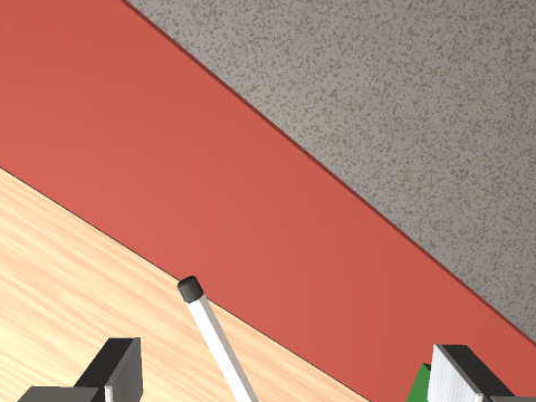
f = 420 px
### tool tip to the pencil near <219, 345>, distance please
about 70 millimeters

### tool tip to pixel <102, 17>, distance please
about 167 millimeters

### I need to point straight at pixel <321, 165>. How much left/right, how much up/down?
right: 20 millimeters and up: 63 millimeters

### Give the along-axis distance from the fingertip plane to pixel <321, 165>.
about 75 millimeters

